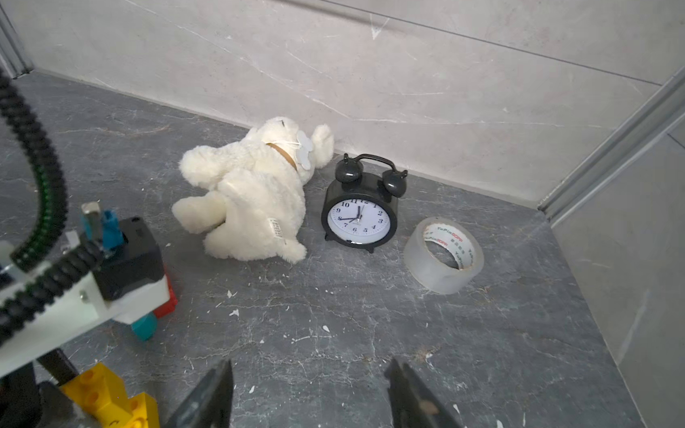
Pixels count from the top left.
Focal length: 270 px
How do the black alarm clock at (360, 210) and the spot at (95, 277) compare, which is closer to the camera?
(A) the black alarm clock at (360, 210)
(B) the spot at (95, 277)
B

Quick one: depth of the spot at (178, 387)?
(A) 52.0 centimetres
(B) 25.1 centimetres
B

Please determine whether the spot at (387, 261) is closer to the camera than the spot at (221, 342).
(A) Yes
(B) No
B

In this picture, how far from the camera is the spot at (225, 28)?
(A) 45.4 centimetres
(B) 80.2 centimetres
A

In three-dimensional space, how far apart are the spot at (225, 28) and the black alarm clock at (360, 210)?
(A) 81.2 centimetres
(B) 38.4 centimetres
B

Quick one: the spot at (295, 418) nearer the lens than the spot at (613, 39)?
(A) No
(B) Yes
B

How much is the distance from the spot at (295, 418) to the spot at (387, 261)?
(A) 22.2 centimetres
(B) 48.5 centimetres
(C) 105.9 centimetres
A

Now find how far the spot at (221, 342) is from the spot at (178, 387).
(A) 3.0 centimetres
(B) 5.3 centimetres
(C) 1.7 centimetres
B

